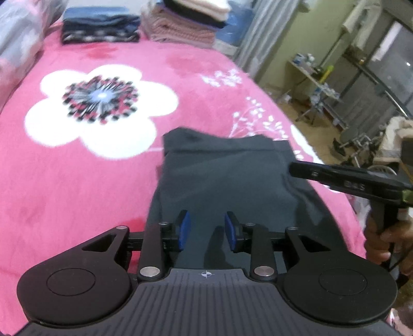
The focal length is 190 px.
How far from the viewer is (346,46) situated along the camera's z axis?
63.76 inches

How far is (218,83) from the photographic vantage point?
0.412 meters

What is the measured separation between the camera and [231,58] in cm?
153.5

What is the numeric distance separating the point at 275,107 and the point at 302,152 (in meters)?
0.156

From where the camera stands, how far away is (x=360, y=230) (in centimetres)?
31.3

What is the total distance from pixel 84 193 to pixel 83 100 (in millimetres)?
161

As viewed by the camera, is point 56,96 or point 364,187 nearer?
point 364,187

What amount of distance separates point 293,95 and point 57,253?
2427 mm

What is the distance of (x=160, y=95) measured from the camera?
0.312 metres

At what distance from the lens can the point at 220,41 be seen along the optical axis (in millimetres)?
1373

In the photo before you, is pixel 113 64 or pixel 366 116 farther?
pixel 366 116

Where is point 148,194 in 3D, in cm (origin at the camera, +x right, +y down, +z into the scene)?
(-6.2, 2.3, 20.2)

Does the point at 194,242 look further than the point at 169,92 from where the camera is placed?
No

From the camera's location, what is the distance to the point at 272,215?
0.179 meters

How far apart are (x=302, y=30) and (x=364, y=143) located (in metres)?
1.207

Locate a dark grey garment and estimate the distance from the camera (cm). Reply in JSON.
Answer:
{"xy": [219, 175], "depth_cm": 20.2}

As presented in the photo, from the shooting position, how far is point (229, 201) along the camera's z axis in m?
0.185

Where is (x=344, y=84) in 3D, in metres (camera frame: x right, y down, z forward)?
(2.052, -1.301, 2.139)
